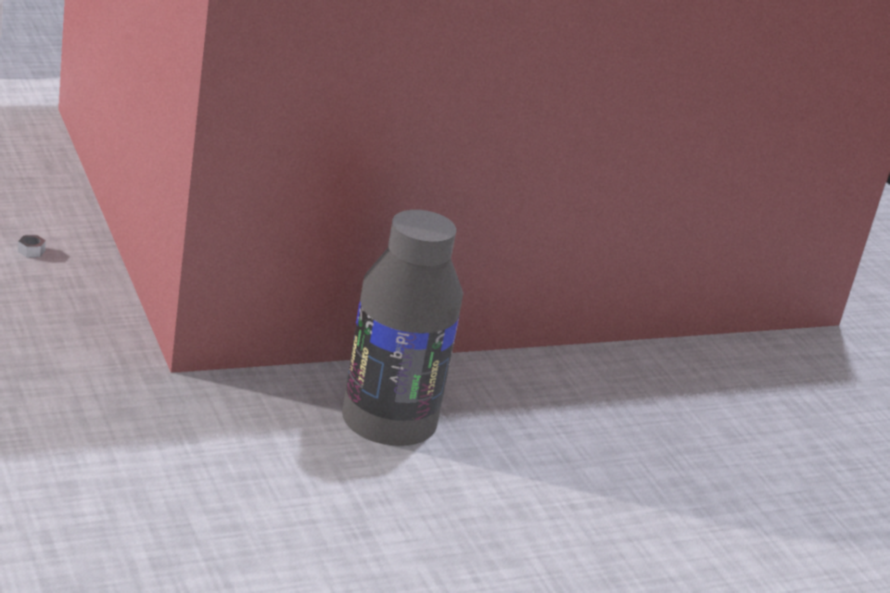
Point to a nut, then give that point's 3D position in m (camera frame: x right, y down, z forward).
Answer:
(31,246), at (-0.222, -0.027, 0.934)

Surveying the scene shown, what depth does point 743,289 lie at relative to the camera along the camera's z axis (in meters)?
0.976

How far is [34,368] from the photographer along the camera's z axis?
2.782ft

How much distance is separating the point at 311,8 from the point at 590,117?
165mm

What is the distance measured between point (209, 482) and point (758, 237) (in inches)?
13.66

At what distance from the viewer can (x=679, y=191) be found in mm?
921

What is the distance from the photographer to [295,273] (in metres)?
0.859

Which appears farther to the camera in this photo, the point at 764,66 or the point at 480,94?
the point at 764,66

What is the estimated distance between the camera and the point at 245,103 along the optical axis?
79.9 centimetres

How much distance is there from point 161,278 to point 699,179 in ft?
0.940

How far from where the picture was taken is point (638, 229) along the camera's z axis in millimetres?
925

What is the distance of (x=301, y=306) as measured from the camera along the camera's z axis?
0.871 metres

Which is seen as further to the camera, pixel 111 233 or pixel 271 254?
pixel 111 233

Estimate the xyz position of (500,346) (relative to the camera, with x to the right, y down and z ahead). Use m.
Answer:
(0.030, 0.027, 0.933)

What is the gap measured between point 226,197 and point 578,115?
0.598ft

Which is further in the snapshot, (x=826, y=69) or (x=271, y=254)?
(x=826, y=69)

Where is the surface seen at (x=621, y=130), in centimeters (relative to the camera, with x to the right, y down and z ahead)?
(9.0, -8.5, 88.6)

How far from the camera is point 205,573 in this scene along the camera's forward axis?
0.739m
